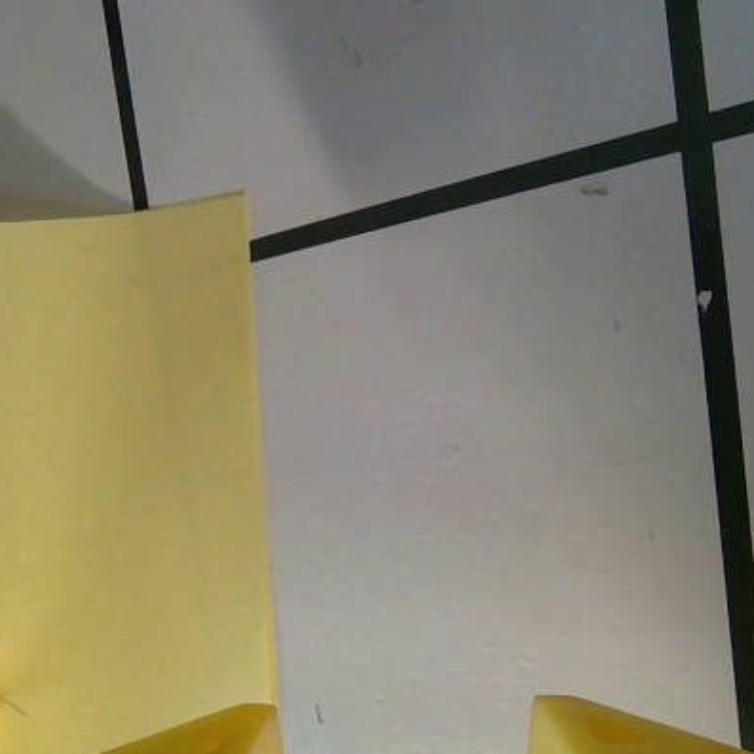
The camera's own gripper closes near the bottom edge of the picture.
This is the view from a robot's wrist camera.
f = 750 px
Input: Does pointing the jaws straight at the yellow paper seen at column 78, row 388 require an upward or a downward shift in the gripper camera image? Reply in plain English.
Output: For the jaws to point directly at the yellow paper seen at column 78, row 388, the camera frame direction is up.
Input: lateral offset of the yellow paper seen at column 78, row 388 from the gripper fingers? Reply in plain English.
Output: Taken left-right from the claw, the yellow paper seen at column 78, row 388 is located 2.7 inches to the left.
